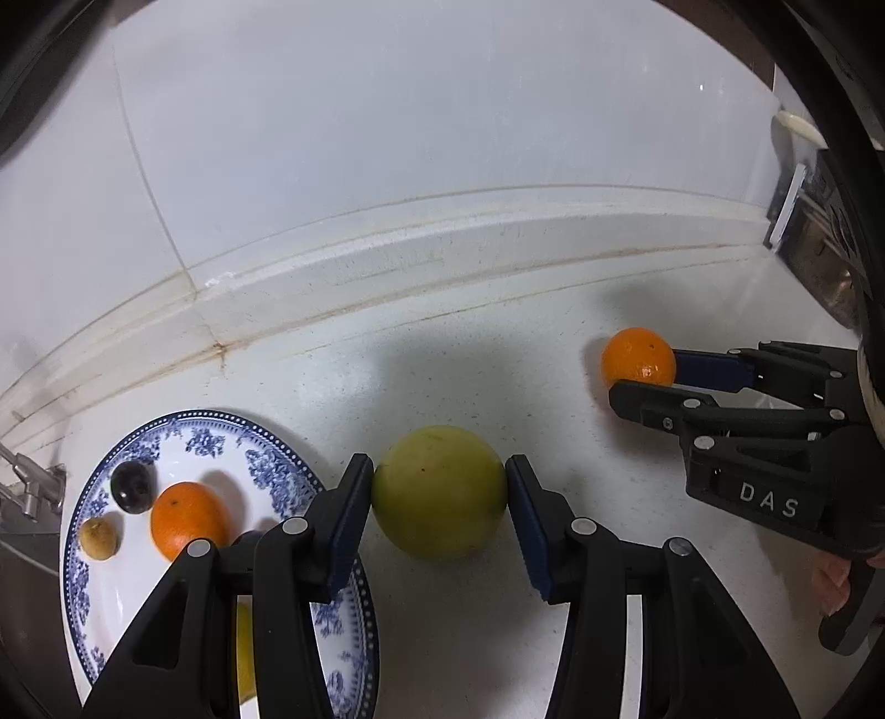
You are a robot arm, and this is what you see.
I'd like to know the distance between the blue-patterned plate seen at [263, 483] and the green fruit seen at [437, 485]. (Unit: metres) Roughly 0.094m
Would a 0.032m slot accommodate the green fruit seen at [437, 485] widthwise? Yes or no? No
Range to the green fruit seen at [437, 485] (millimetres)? Roughly 94mm
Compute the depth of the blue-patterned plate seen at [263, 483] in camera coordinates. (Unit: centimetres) Roughly 13.7cm
